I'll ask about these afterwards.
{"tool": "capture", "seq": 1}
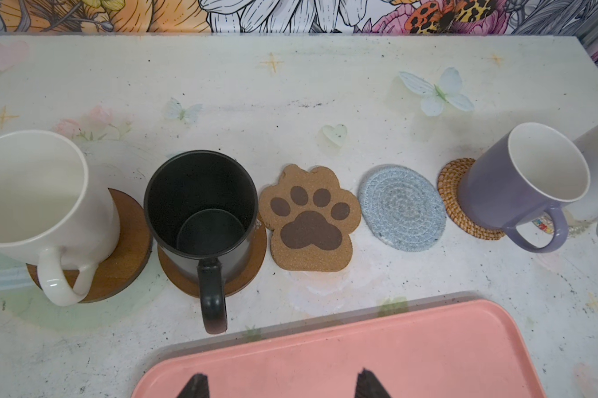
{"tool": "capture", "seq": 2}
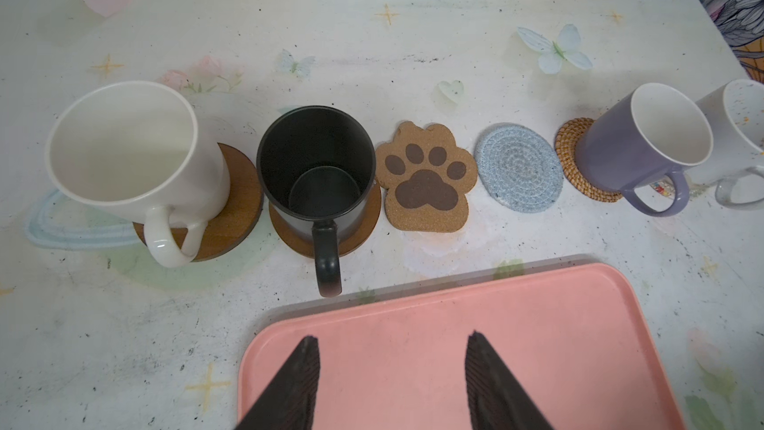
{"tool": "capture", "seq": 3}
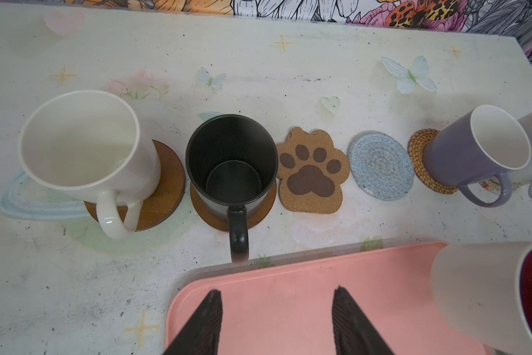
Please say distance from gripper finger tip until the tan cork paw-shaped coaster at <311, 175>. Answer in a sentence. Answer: The Euclidean distance from the gripper fingertips to the tan cork paw-shaped coaster at <311, 175> is 23.0 cm.
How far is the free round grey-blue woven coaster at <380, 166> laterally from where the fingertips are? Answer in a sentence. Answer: Centering the tool tip on the free round grey-blue woven coaster at <380, 166> calls for a sideways translation of 15.3 cm right.
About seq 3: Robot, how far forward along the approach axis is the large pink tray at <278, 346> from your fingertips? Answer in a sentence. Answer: The along-axis distance from the fingertips to the large pink tray at <278, 346> works out to 7.9 cm.
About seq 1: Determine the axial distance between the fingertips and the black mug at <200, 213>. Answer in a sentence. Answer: The black mug at <200, 213> lies ahead of the gripper tips, along the gripper axis, by 21.1 cm.
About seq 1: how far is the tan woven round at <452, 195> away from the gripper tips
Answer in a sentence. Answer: Measured at the fingertips, my distance to the tan woven round at <452, 195> is 35.6 cm.
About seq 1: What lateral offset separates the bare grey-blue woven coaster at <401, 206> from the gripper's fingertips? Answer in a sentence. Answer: The off-center distance of the bare grey-blue woven coaster at <401, 206> from the gripper centerline is 13.8 cm right.
